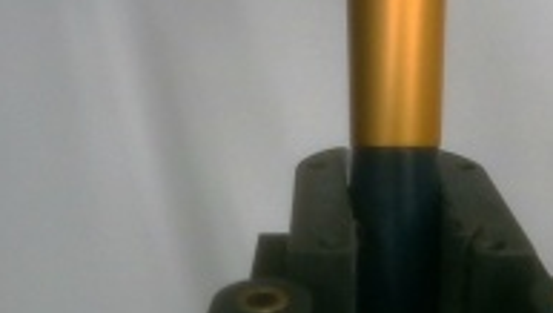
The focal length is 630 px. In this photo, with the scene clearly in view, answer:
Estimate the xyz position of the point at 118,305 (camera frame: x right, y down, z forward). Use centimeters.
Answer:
(-4.6, 4.4, 18.9)

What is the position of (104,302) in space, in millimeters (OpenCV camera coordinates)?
(-51, 43, 189)

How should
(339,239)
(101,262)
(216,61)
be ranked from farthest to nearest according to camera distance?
1. (216,61)
2. (101,262)
3. (339,239)

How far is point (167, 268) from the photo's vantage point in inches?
7.62

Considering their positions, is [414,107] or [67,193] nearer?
[414,107]

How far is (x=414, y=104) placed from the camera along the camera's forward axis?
0.077 metres

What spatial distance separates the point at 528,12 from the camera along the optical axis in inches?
9.38

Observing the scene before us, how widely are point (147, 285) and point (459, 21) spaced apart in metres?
0.149

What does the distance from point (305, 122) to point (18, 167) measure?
9.5 centimetres

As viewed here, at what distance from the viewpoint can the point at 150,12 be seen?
0.779 feet

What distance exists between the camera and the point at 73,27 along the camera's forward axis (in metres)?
0.234

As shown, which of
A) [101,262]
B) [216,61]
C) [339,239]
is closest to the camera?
[339,239]

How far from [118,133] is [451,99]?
117 mm

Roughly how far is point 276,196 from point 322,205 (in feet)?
0.399

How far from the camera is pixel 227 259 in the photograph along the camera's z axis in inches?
7.66

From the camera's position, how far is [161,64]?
0.745 ft

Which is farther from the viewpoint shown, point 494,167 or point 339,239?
point 494,167

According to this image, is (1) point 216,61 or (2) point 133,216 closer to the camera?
(2) point 133,216

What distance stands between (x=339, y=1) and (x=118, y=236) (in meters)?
0.120

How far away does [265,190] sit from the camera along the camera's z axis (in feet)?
0.672

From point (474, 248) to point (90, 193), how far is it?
0.519ft

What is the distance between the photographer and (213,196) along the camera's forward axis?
0.670 feet

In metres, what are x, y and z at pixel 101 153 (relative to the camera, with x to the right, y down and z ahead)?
(-0.057, -0.001, 0.211)
